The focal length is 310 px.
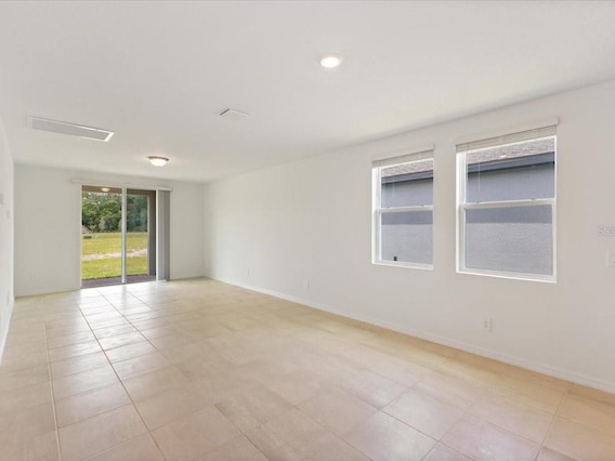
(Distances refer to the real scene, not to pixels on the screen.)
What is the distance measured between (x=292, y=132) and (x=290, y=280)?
8.56ft

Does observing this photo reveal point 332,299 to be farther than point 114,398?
Yes

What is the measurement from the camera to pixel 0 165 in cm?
327

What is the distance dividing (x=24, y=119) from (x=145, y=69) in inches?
81.7

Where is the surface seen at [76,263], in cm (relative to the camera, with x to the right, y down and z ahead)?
(-463, 66, 625)

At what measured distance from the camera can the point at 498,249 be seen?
10.3 feet

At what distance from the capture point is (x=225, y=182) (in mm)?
7150

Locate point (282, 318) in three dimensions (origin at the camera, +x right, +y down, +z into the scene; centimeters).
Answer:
(-36, 122, 435)

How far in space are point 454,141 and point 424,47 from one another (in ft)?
5.08

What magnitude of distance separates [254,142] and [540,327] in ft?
12.1

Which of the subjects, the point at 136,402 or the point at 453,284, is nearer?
the point at 136,402

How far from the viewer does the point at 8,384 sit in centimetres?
249

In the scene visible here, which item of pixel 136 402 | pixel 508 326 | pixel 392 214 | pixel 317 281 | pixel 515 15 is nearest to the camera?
pixel 515 15

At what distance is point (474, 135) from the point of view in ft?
10.4

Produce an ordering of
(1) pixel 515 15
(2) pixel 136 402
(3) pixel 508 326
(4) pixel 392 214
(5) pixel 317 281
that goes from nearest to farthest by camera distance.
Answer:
(1) pixel 515 15 → (2) pixel 136 402 → (3) pixel 508 326 → (4) pixel 392 214 → (5) pixel 317 281

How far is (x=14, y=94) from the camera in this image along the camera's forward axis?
106 inches

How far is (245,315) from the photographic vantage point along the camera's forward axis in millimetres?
4509

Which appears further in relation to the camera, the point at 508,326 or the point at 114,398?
the point at 508,326

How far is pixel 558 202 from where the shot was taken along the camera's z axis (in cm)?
272

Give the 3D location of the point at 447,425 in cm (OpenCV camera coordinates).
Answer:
(89, 125, 201)

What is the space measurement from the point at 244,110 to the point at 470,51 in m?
1.95

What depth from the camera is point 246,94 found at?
106 inches

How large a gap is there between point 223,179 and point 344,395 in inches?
230
